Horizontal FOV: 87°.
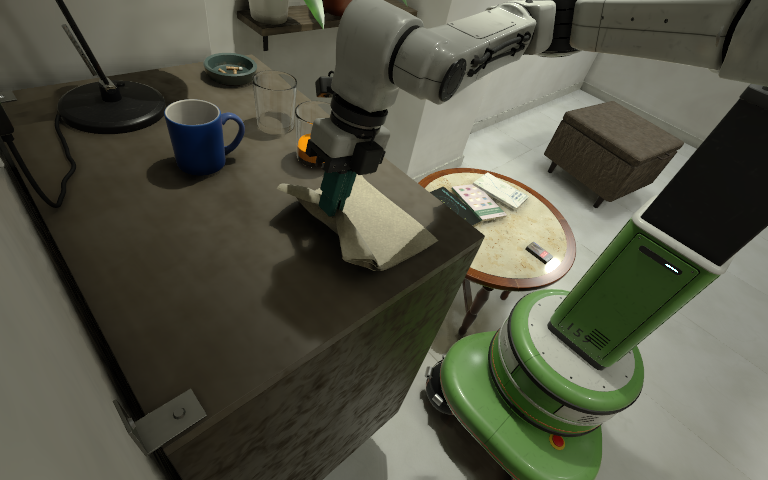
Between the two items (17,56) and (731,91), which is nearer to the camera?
(17,56)

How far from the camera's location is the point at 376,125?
48.2 cm

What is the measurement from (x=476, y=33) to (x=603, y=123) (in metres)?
2.347

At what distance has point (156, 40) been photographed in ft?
2.896

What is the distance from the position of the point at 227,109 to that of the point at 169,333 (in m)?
0.513

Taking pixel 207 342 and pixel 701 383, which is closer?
pixel 207 342

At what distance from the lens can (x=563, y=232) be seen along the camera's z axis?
1.574 m

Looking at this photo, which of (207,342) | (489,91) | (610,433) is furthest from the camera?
(489,91)

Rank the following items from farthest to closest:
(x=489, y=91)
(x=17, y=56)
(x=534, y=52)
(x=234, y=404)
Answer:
(x=489, y=91), (x=17, y=56), (x=534, y=52), (x=234, y=404)

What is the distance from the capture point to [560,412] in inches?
43.35

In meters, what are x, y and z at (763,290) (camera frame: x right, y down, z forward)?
(2.114, 0.281, 2.267)

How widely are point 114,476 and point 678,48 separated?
62.2 centimetres

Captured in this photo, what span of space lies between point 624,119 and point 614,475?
6.653 ft

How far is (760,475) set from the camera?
1.512 m

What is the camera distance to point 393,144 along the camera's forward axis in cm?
222.0

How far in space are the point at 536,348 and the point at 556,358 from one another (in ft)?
0.187

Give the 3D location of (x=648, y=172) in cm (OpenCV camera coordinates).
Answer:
(157.5, -40.2, 242.3)

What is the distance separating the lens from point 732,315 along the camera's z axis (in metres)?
2.084

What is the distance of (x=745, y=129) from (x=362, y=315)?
0.723 meters

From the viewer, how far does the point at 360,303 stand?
0.547m

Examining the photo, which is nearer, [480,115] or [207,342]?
[207,342]

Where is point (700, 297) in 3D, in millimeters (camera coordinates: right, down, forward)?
(1662, 302, 2138)

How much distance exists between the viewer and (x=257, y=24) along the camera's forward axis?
1.353 meters
